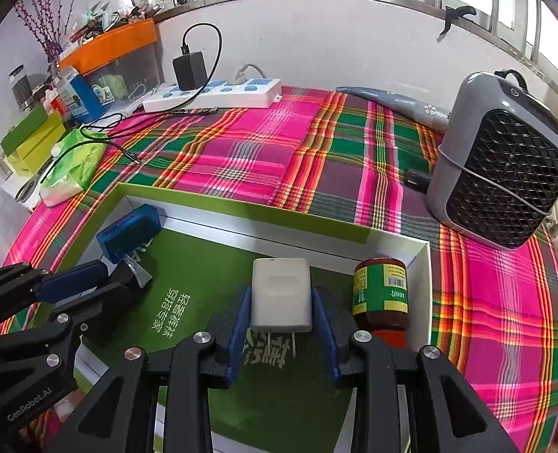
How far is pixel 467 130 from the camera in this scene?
103 mm

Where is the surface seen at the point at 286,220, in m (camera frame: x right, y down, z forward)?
(0.004, -0.003, 0.140)

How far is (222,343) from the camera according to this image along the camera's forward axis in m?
0.074

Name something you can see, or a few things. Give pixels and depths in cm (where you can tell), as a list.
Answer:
- green label [382, 298]: 10.2 cm
- green tissue pack [80, 161]
- white power strip [213, 93]: 30.7 cm
- box wall [424, 283]: 10.5 cm
- grey fan heater [505, 177]
- white charger [281, 298]: 11.6 cm

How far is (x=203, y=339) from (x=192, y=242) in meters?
0.102

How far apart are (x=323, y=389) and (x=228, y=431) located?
5.9cm

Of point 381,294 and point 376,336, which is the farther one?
point 381,294

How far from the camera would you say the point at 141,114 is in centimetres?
35.7

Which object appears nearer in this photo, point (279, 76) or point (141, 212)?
point (141, 212)

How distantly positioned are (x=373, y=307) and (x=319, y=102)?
30.9 cm

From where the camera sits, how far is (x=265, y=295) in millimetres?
118

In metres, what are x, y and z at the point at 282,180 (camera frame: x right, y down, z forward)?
(0.003, -0.040, 0.202)

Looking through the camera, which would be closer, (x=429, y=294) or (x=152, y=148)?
(x=429, y=294)

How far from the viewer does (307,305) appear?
4.49 inches

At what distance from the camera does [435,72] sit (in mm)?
325

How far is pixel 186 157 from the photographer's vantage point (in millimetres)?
237

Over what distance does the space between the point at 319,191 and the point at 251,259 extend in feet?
0.271

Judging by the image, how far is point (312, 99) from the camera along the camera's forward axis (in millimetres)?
323
